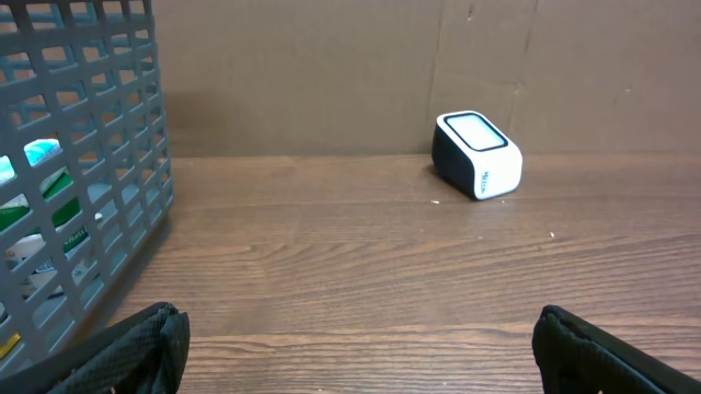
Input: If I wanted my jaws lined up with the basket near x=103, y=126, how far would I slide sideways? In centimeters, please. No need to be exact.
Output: 19 centimeters left
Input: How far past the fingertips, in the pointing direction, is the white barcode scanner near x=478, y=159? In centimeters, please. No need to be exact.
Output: 37 centimeters
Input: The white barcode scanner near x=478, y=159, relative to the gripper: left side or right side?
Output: Right
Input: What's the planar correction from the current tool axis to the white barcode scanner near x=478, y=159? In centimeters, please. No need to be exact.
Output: 17 centimeters right / 9 centimeters down
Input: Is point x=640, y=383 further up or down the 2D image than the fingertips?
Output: Down
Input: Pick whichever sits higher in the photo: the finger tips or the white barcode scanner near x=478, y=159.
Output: The white barcode scanner near x=478, y=159
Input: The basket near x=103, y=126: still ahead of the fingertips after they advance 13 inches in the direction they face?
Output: No
